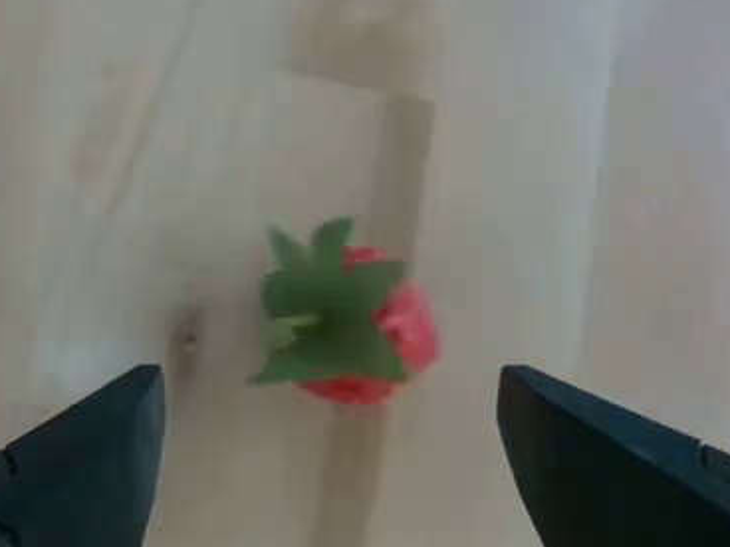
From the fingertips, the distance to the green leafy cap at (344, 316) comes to 1 in.
